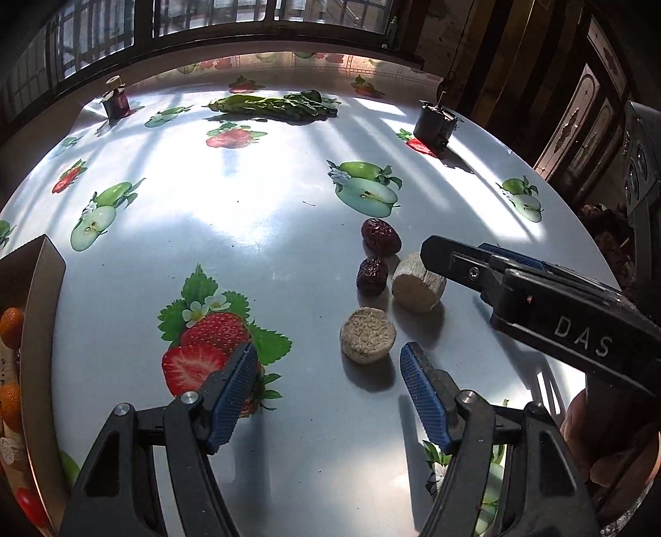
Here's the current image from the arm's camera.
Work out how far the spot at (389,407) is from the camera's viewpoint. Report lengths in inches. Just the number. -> 4.8
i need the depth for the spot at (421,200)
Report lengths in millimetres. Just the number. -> 233
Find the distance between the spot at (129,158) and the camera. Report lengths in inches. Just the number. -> 8.5
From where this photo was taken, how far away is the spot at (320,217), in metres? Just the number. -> 0.194
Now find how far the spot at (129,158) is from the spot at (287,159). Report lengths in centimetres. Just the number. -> 21.0
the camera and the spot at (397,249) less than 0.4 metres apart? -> yep
